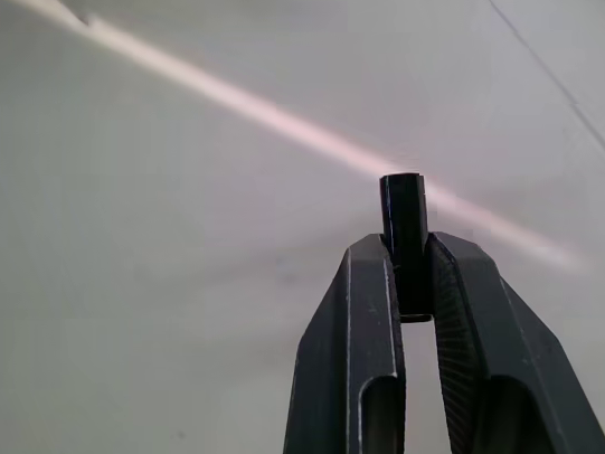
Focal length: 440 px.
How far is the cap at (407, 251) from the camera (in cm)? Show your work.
Real size ~ 3.3 cm
Edge pixels: (401, 173), (413, 316)
Apparent size = sqrt((413 - 401)**2 + (316 - 173)**2) = 144 px
Depth = focal length * real size / apparent size = 440 * 3.3 / 144 = 10.1 cm
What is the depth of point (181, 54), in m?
0.241
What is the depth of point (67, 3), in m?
0.244
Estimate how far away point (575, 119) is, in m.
0.281
